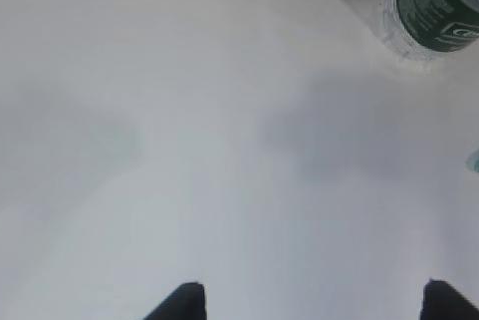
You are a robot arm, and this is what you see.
Question: If the bottle at column 445, row 5 were moved to the opposite side of the gripper, would it then be to the right of the gripper from the camera's view?
Answer: no

Question: If the hand sits mid-frame, which side of it, left or right, has less room to spare because of the bottle at column 445, row 5?
Answer: right

